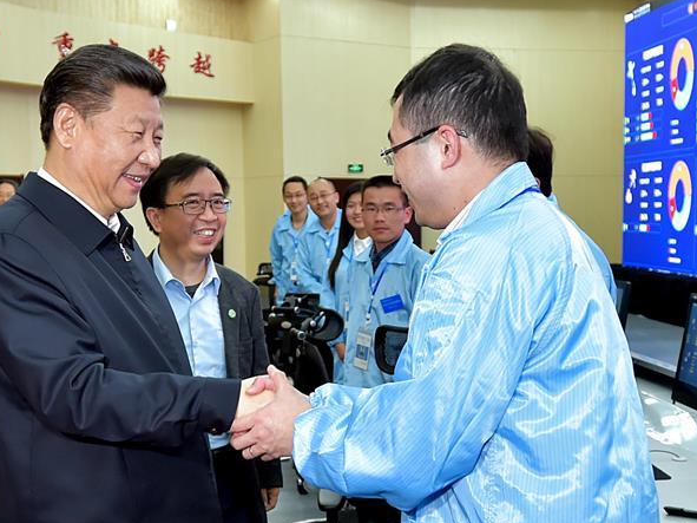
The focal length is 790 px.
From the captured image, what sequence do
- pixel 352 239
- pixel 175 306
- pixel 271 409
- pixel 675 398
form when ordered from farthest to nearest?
pixel 352 239 > pixel 675 398 > pixel 175 306 > pixel 271 409

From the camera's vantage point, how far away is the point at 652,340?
561 centimetres

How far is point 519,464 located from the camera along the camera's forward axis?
3.57 ft

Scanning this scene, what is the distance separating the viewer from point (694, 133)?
6.36 metres

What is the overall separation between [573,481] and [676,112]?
6.11m

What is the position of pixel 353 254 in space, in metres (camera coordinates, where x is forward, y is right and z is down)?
(4.51, 0.02, -0.04)

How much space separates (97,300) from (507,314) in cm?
66

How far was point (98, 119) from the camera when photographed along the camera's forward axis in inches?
54.0

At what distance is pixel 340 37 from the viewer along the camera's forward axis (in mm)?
11370

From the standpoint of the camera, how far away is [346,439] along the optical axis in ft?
3.71

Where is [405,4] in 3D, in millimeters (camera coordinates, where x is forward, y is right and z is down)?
(11941, 824, -3781)

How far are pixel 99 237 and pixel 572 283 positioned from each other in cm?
77

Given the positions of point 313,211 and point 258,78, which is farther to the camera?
point 258,78

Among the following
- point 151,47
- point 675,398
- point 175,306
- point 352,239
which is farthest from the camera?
point 151,47

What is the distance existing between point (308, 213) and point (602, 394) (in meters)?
5.96

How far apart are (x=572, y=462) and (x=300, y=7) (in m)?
10.7

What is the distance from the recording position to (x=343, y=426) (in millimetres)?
1148

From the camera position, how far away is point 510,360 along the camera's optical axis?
3.49ft

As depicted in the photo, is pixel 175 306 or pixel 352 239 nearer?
pixel 175 306

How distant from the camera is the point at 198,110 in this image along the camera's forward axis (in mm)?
11540

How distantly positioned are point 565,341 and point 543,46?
11889 millimetres

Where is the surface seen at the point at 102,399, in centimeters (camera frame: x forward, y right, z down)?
(117, -37, 21)

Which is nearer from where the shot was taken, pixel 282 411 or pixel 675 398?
pixel 282 411
